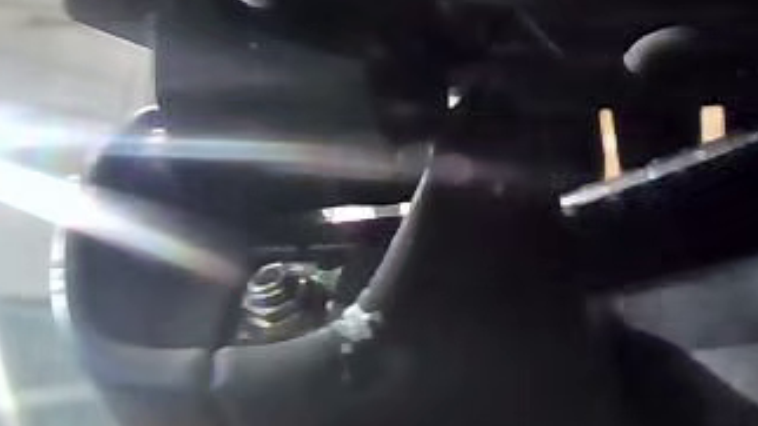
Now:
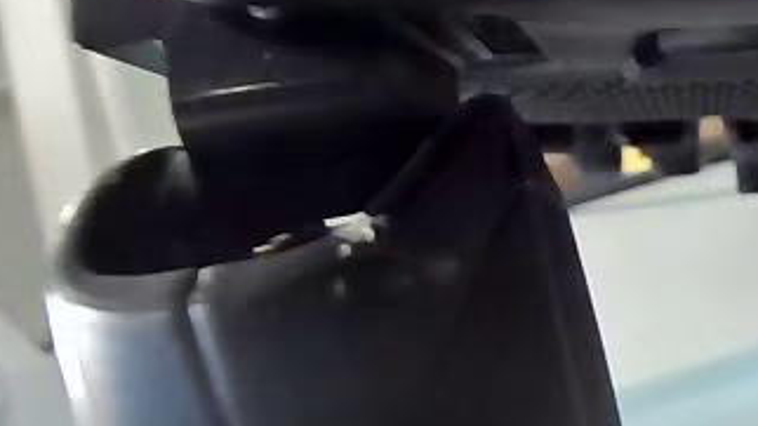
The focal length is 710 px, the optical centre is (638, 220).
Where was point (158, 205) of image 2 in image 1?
moved
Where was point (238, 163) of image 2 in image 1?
moved
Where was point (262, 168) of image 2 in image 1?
moved
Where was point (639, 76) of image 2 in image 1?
on the gripper
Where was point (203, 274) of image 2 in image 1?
on the gripper
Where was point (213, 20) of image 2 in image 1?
on the gripper
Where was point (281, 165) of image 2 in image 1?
moved
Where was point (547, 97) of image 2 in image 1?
on the gripper
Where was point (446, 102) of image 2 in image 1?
on the gripper
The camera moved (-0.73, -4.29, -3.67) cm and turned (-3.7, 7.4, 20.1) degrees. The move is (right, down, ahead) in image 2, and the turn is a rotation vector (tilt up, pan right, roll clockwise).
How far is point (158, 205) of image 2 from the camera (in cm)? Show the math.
Match in image 1: it moved, so can't triangulate
Estimated depth ≈ 7.9 cm
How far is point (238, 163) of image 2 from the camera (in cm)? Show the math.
Match in image 1: it moved, so can't triangulate
Estimated depth ≈ 7.5 cm
